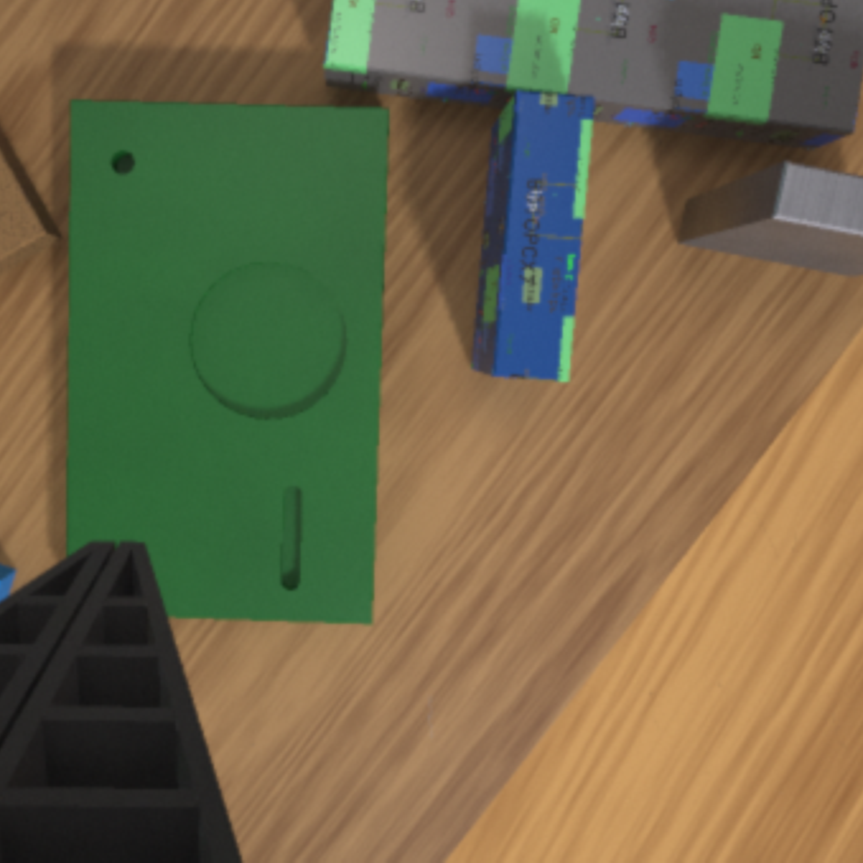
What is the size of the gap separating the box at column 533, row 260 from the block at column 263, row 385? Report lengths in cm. 3
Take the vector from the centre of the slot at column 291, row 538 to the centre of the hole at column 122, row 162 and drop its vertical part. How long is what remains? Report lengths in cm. 13
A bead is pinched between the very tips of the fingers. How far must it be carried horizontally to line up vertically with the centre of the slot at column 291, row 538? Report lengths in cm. 4
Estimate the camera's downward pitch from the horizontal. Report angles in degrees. 83
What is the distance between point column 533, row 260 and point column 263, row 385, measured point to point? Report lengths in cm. 10
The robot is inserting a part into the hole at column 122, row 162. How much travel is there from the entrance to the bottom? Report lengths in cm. 1
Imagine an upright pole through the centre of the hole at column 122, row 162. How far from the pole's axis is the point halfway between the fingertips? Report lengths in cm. 10
